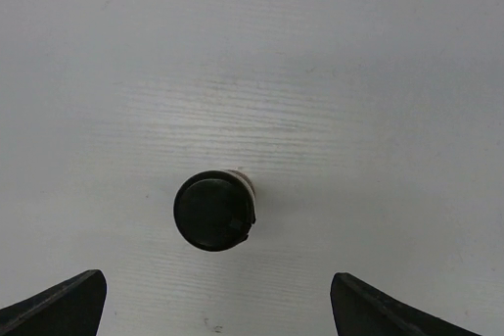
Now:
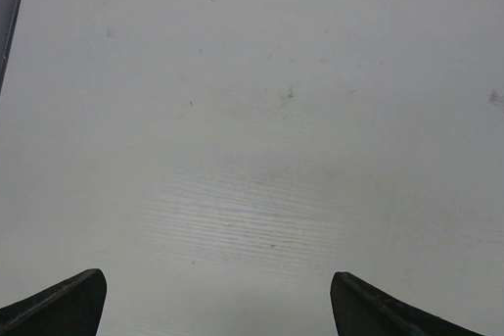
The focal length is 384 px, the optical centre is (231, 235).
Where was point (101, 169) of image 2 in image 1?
[19, 88]
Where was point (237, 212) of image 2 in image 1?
[193, 128]
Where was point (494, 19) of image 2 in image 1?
out of view
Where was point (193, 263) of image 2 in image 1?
[147, 196]
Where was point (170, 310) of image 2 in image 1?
[128, 252]
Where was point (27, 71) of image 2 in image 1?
out of view
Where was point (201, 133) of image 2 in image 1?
[137, 26]
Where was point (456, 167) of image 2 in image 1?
[475, 44]
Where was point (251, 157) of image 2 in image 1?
[204, 53]
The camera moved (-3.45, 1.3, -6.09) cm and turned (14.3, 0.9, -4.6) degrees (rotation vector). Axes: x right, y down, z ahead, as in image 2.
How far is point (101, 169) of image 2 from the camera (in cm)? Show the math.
Same point in image 1: (19, 88)
Lens distortion: small
With the camera's turn undone = (19, 88) rotated by (-14.3, -0.9, 4.6) degrees = (33, 174)
Parallax in x = 33 − 101 = -68 px
Pixels from centre = 33 − 231 = -198 px
Depth = (focal length × move right − pixels from centre × move ahead) ÷ parallax = (384 × (-3.45) − (-198) × (-6.09)) ÷ (-68) = (-1324.8 − 1205.82) ÷ (-68) = -2530.62 ÷ (-68) = 37.2 cm
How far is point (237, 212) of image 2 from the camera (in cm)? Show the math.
Same point in image 1: (193, 128)
Lens distortion: small
With the camera's turn undone = (193, 128) rotated by (-14.3, -0.9, 4.6) degrees = (193, 223)
Parallax in x = 193 − 237 = -44 px
Pixels from centre = 193 − 231 = -38 px
Depth = (focal length × move right − pixels from centre × move ahead) ÷ parallax = (384 × (-3.45) − (-38) × (-6.09)) ÷ (-44) = (-1324.8 − 231.42) ÷ (-44) = -1556.22 ÷ (-44) = 35.4 cm
